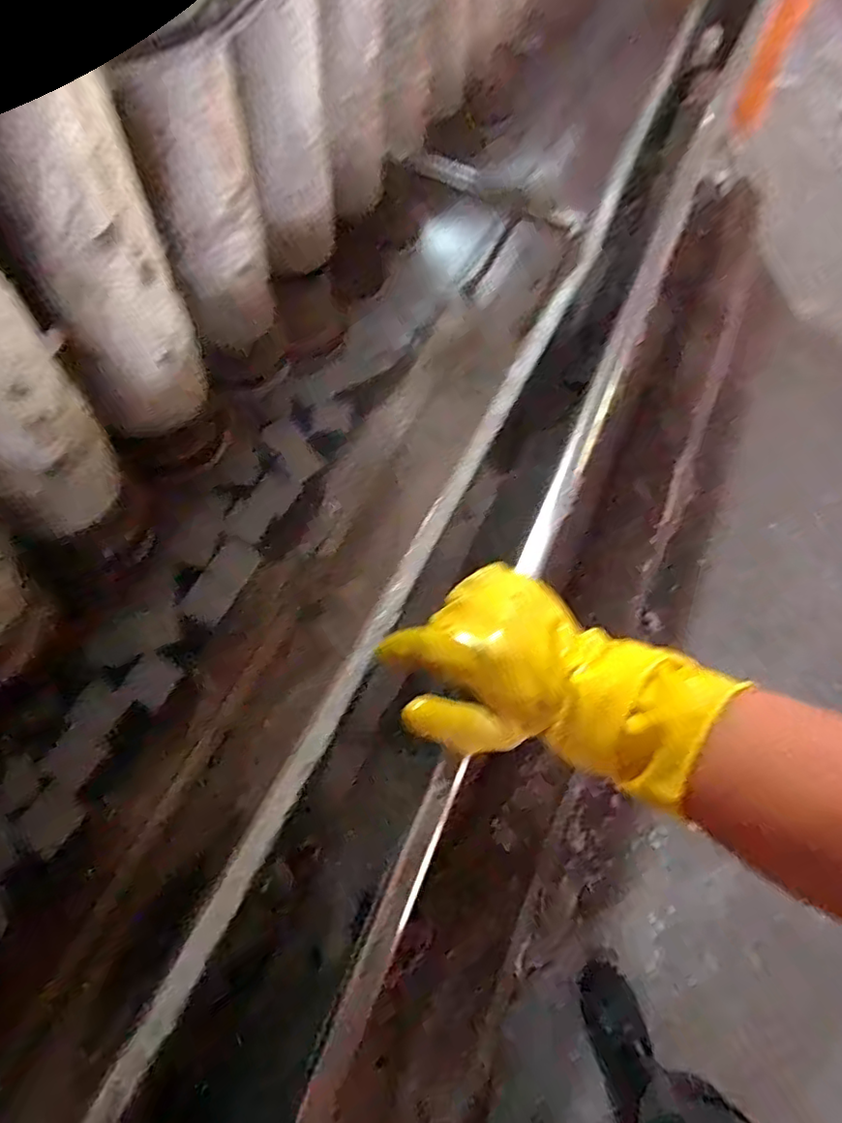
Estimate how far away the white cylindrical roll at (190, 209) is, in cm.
52.2
